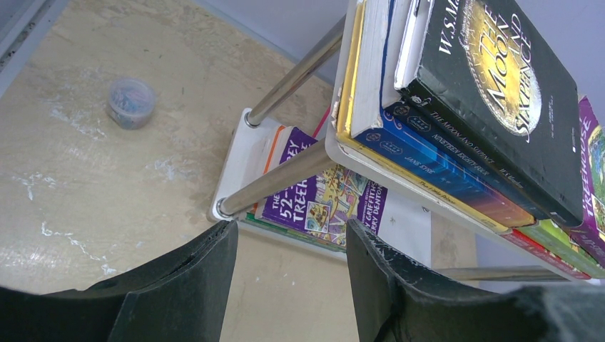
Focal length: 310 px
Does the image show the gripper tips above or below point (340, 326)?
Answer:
Above
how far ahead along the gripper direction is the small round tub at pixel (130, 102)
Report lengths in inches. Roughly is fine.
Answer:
Roughly 11 inches
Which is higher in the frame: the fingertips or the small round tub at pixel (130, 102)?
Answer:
The small round tub at pixel (130, 102)
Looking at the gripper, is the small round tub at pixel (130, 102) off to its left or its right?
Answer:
Left
